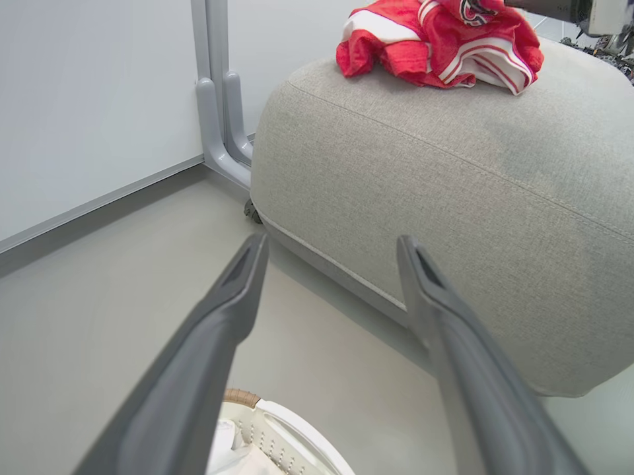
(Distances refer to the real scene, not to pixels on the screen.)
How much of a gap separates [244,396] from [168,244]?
390 mm

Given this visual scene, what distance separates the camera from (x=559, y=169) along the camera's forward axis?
316 millimetres

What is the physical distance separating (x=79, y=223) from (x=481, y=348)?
0.724 metres

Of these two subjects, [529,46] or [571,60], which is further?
[571,60]

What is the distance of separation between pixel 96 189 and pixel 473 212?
1.933 feet

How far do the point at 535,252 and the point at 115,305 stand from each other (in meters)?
0.571

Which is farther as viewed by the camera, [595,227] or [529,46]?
[529,46]

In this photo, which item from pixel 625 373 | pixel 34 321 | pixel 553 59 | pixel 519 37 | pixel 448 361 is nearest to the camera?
pixel 448 361

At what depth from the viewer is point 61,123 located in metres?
0.455

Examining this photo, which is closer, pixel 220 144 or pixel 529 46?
pixel 529 46

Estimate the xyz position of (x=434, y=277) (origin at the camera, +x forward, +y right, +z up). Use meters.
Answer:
(0.087, 0.032, -0.011)

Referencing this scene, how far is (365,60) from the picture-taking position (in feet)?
1.253

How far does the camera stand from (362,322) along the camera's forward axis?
0.552 m

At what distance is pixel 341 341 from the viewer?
20.55 inches

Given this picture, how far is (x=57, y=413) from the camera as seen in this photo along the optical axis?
0.392 meters

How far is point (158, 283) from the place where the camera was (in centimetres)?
54.3

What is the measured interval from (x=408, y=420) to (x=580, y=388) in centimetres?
21.6

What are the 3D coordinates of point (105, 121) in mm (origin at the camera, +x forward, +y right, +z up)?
(505, -337, 187)

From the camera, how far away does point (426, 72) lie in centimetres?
37.1

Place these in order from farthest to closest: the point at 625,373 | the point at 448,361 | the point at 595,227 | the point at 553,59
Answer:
the point at 553,59 → the point at 625,373 → the point at 595,227 → the point at 448,361

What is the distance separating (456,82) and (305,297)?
0.402 meters

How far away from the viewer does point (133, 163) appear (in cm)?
58.1

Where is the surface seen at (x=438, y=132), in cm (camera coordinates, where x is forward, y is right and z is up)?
(34.9, 13.6, 11.7)
